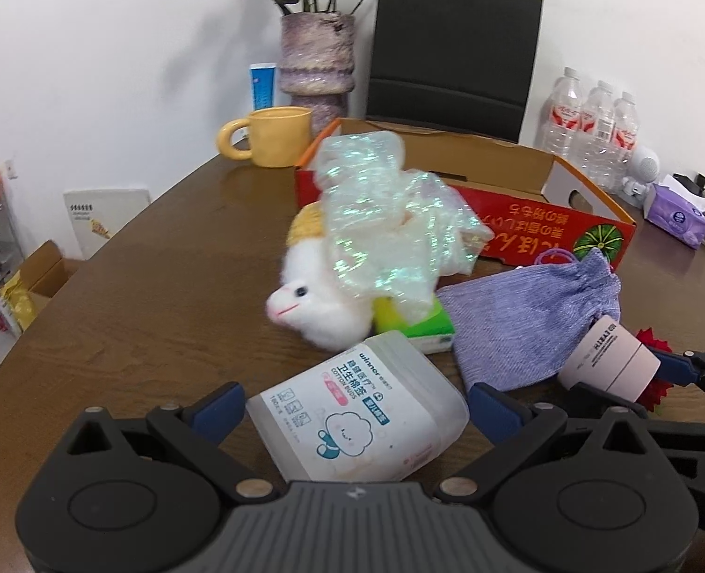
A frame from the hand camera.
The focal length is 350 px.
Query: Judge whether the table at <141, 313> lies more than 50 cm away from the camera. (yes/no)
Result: No
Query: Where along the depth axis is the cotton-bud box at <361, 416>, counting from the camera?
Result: Looks like 12.7 cm.
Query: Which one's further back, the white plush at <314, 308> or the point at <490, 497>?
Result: The more distant is the white plush at <314, 308>.
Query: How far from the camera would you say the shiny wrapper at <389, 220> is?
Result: Depth: 17.9 cm.
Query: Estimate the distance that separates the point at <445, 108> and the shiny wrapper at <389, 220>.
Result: It's about 41.2 cm.
